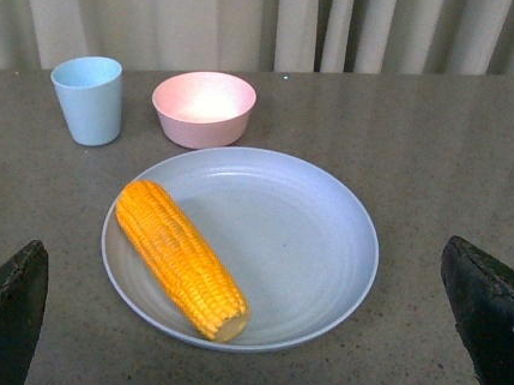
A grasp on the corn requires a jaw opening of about 4.5 centimetres.
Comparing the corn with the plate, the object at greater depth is the plate.
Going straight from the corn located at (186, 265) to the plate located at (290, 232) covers 12.6 centimetres.
